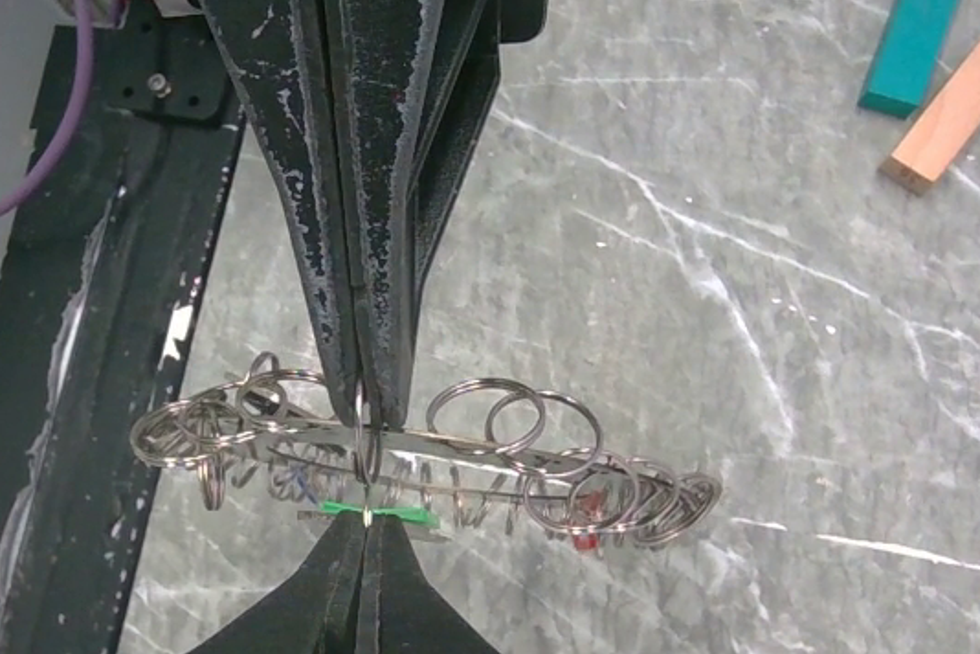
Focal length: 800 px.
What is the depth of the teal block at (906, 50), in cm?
38.0
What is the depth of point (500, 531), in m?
0.40
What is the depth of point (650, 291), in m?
0.41
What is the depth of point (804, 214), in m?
0.40
